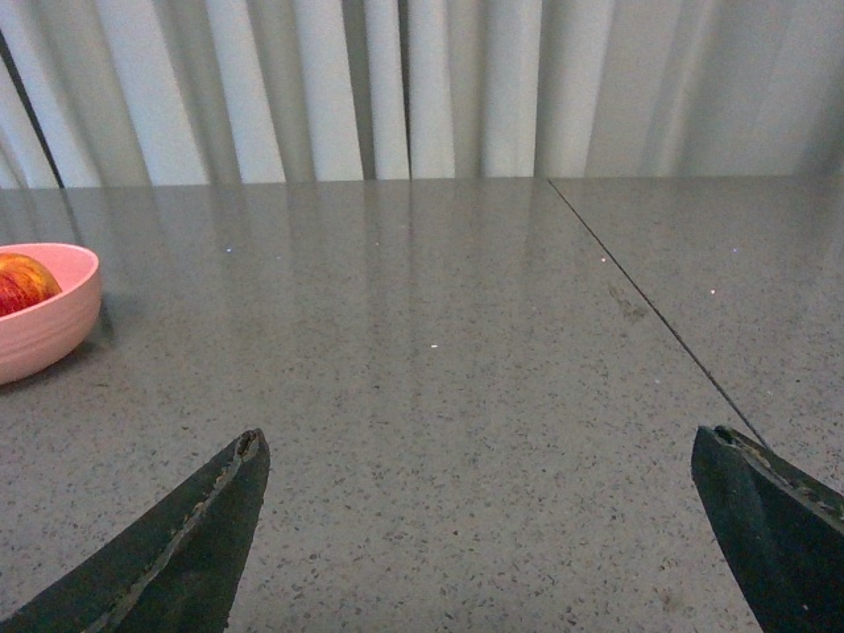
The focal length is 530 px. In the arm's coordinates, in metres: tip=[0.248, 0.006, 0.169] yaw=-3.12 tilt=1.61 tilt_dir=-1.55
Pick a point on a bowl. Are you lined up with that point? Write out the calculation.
Bowl: pixel (46, 323)
Going straight down, the gripper lands: below the image
Error right in the image ≈ -0.227 m
Error up in the image ≈ 0.185 m
Image right, in the arm's axes = (cos(yaw), sin(yaw)) = (cos(-3.12), sin(-3.12)) = (-1.000, -0.022)
Image up, in the arm's axes = (-sin(yaw), cos(yaw)) = (0.022, -1.000)
Move = error right × image right + error up × image up = -0.227 × (-1.000, -0.022) + 0.185 × (0.022, -1.000) = (0.231, -0.180) m
Goal = tip + move = (0.248, 0.006) + (0.231, -0.180) = (0.479, -0.174) m
Length of the move = √(0.231² + (-0.180)²) = 0.293 m
Lined up (within 0.02 m)? 0.293 ≥ 0.02, so no
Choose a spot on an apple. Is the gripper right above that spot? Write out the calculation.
Apple: pixel (20, 280)
Going straight down, the gripper lands: below the image
Error right in the image ≈ -0.260 m
Error up in the image ≈ 0.219 m
Image right, in the arm's axes = (cos(yaw), sin(yaw)) = (cos(-3.12), sin(-3.12)) = (-1.000, -0.022)
Image up, in the arm's axes = (-sin(yaw), cos(yaw)) = (0.022, -1.000)
Move = error right × image right + error up × image up = -0.260 × (-1.000, -0.022) + 0.219 × (0.022, -1.000) = (0.265, -0.213) m
Goal = tip + move = (0.248, 0.006) + (0.265, -0.213) = (0.513, -0.207) m
Length of the move = √(0.265² + (-0.213)²) = 0.340 m
Lined up (within 0.02 m)? 0.340 ≥ 0.02, so no
